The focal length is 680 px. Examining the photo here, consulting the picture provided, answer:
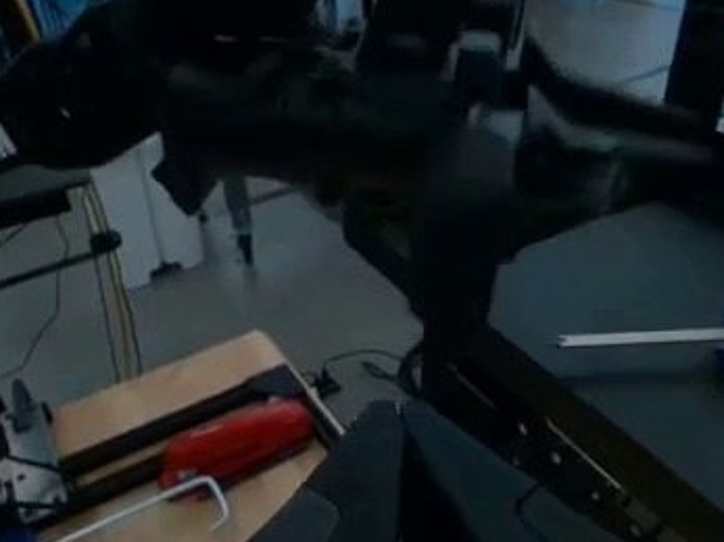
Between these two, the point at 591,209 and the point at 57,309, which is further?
the point at 57,309

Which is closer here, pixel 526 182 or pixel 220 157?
pixel 526 182

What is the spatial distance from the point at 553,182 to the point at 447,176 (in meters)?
0.065

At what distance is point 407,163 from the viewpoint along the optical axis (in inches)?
10.27

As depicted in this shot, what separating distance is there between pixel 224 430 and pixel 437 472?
2.293ft

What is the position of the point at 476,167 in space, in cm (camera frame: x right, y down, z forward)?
(3.4, -3.0, 20.3)

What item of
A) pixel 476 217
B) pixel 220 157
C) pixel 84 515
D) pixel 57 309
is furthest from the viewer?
pixel 57 309

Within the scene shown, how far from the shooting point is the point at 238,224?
2.532 m

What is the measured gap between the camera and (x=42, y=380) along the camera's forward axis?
2037 millimetres

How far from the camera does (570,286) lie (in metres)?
0.343

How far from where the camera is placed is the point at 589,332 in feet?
0.986

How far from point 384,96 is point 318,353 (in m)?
1.898

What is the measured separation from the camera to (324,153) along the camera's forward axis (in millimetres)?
267

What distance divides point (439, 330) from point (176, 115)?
137 millimetres

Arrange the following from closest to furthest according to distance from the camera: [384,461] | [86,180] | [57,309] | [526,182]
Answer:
[384,461] < [526,182] < [86,180] < [57,309]

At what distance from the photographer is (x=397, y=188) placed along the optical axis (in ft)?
0.895

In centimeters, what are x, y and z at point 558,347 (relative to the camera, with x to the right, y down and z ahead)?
(8.3, 3.3, 29.0)

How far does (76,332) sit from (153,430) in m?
1.614

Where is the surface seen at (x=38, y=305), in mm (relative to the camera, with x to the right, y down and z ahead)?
(-1186, 126, 2405)

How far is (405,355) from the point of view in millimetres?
2074

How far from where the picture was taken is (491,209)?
0.646ft

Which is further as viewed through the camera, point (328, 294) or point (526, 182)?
point (328, 294)

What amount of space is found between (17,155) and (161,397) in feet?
1.852
